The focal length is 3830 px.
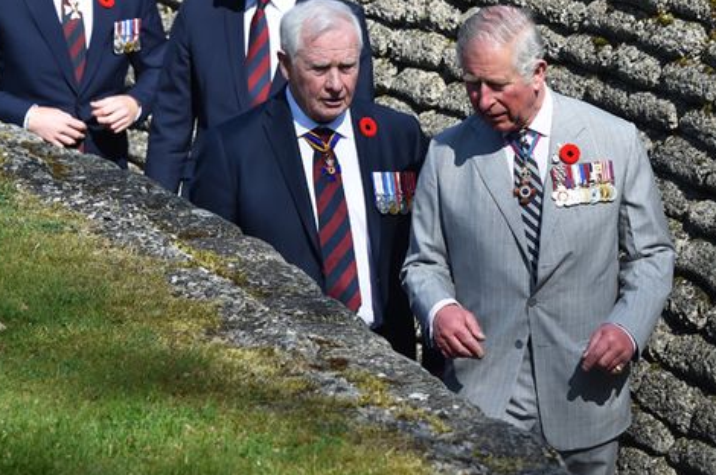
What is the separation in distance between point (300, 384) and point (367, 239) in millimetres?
2612

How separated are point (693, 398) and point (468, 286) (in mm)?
2795

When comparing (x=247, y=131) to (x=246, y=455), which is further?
(x=247, y=131)

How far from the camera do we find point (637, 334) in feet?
42.6

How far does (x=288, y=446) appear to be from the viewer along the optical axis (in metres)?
10.1

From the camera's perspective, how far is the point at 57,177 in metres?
15.1

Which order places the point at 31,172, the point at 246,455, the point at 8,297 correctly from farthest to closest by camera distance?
the point at 31,172
the point at 8,297
the point at 246,455

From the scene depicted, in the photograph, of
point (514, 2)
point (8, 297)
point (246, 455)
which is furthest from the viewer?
point (514, 2)

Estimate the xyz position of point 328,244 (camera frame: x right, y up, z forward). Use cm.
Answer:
(-11, -2, 1362)

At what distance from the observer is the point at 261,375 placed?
1119cm

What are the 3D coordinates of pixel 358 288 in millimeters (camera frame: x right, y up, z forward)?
(3, -182, 13622)

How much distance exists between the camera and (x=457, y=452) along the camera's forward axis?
10.2m

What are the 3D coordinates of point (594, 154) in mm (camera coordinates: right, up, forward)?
(813, 285, 13121)

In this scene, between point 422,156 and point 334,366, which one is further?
point 422,156

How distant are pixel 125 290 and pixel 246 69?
10.4 feet

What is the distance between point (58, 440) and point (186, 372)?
1.11 m

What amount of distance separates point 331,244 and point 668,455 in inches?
121

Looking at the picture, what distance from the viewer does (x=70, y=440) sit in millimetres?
10057

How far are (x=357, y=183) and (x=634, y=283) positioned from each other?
1128 mm

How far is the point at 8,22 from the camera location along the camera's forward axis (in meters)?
16.7

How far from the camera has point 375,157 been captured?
538 inches

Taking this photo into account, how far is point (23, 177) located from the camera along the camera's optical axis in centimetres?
1507

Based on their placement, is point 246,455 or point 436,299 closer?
point 246,455
